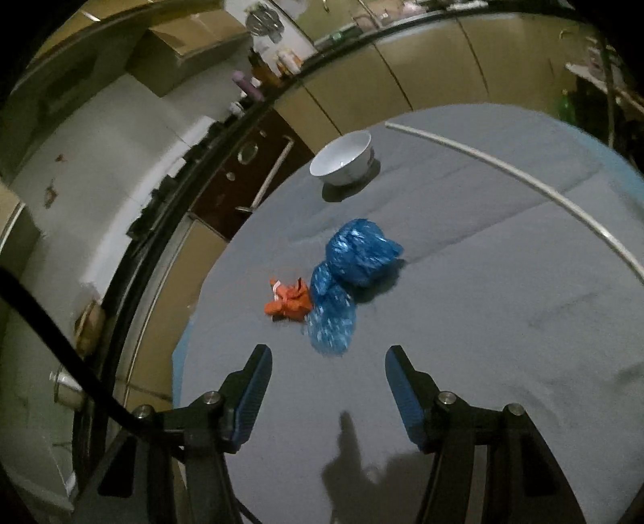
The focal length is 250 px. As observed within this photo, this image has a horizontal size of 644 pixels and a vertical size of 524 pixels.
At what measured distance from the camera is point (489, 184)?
0.777ft

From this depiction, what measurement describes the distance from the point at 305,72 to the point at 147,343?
1.30m

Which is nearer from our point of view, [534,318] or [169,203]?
[534,318]

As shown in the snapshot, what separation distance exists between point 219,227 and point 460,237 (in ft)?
1.86

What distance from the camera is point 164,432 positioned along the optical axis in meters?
0.06

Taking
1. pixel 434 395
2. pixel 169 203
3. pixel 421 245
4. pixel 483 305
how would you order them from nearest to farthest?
1. pixel 434 395
2. pixel 483 305
3. pixel 421 245
4. pixel 169 203

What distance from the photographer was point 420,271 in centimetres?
24.5

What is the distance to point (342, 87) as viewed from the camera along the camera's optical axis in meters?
0.95

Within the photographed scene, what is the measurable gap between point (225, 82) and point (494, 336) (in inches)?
76.51

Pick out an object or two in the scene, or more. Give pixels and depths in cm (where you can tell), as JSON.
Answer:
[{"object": "grey-covered table", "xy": [483, 343], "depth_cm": 17.4}, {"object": "white bowl", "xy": [342, 159]}, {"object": "crumpled blue plastic bag", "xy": [348, 278], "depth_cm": 24.4}, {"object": "crumpled orange wrapper", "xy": [289, 302], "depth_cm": 30.5}, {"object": "thin white rod", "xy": [519, 177], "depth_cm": 21.2}]

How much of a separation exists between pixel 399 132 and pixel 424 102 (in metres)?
0.85

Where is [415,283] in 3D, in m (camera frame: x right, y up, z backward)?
(0.091, 0.000, -0.242)

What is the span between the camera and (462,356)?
0.594ft

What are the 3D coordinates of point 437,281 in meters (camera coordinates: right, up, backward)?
(0.111, 0.003, -0.228)

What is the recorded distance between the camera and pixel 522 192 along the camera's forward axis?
204mm

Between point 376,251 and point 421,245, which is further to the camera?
point 421,245

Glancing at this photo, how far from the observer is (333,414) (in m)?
0.22

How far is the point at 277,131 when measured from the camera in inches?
31.25
